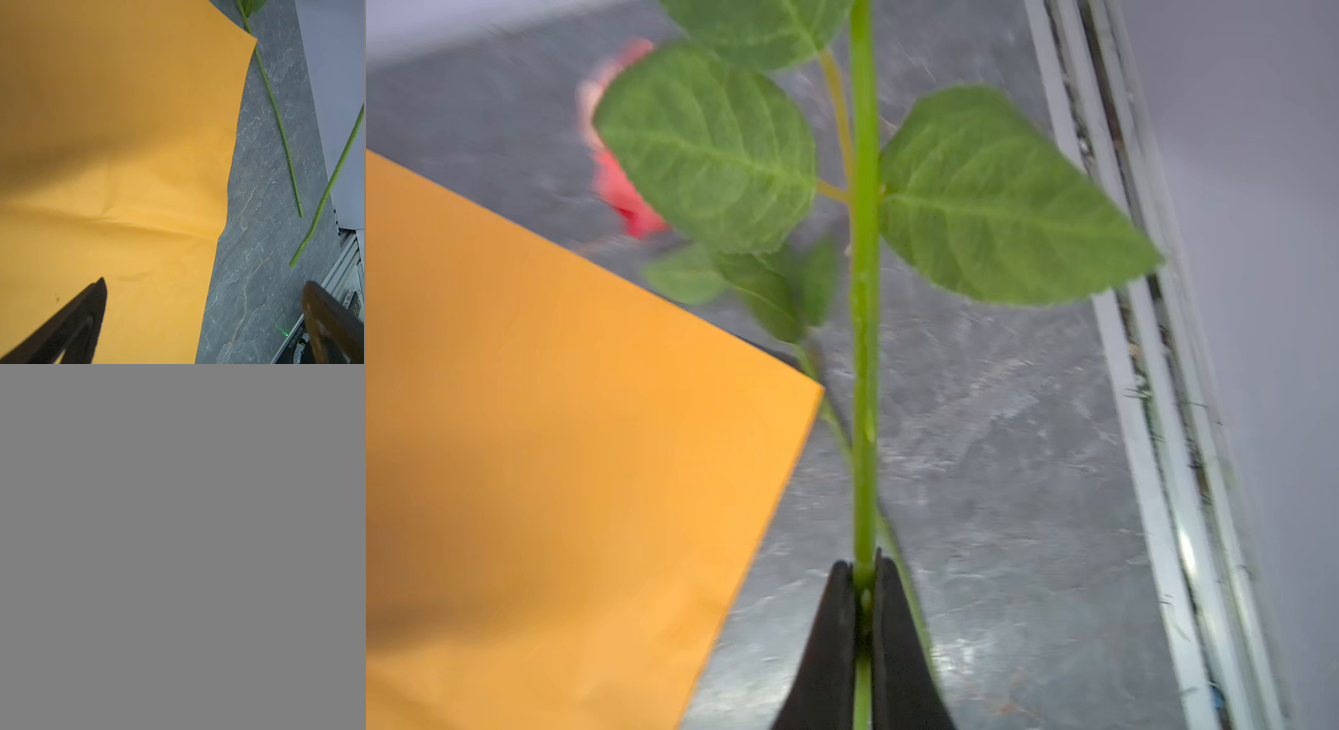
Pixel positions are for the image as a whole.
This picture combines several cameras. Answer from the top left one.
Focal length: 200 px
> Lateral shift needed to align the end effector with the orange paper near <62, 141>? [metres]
Left: 0.110 m.
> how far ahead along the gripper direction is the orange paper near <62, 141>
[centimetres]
10.3 cm.
